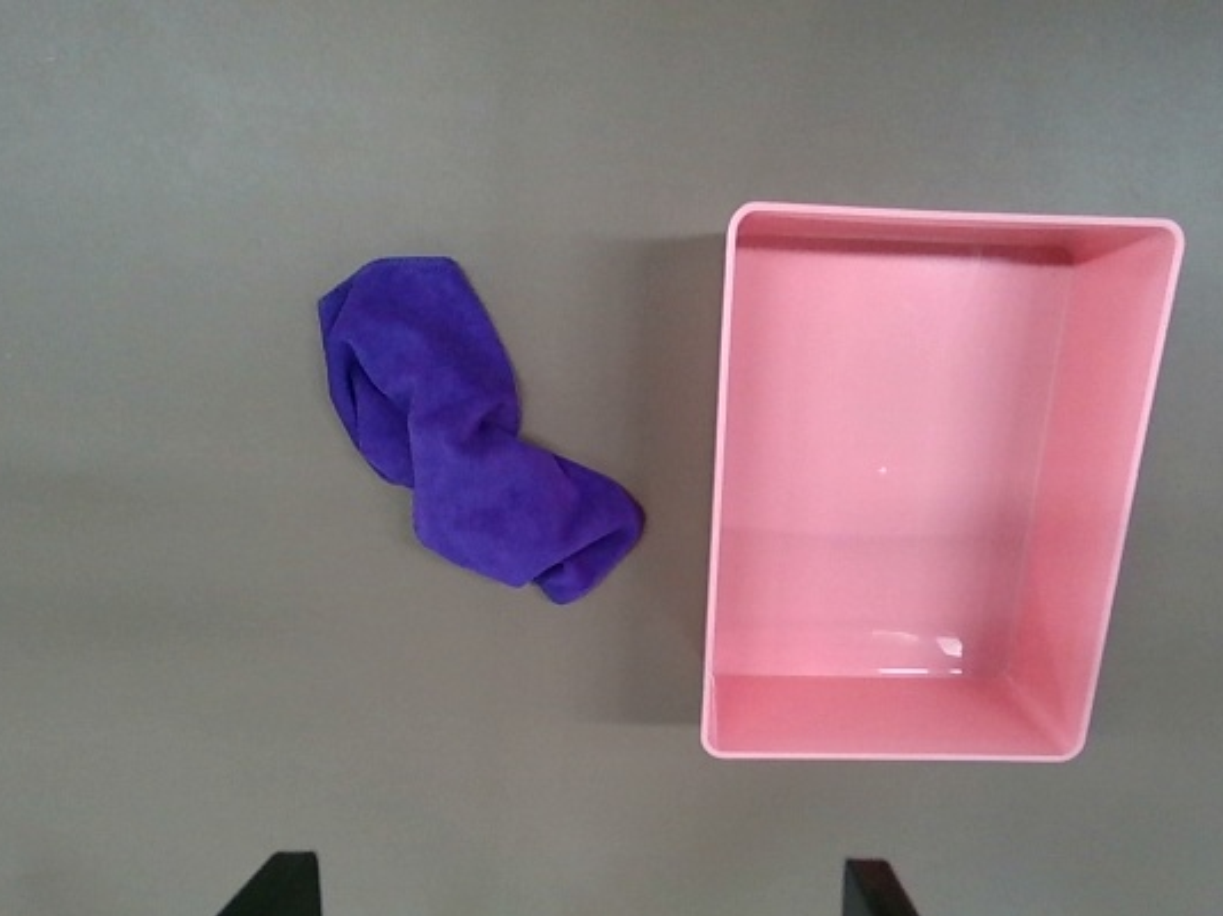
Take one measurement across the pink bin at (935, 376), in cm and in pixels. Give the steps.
Real span ≈ 25.0 cm
Opposite edges: (715, 476), (1131, 498)
Span in pixels = √((1131 − 715)² + (498 − 476)²) = 417 px
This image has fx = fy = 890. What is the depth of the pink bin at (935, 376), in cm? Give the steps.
Distance = focal length × real span / span in pixels = 890 × 25.0 / 417 = 53.4 cm
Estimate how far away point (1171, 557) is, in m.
0.62
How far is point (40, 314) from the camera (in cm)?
55.5
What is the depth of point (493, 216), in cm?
54.5
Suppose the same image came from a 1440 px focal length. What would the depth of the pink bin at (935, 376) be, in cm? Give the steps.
Distance = focal length × real span / span in pixels = 1440 × 25.0 / 417 = 86.3 cm
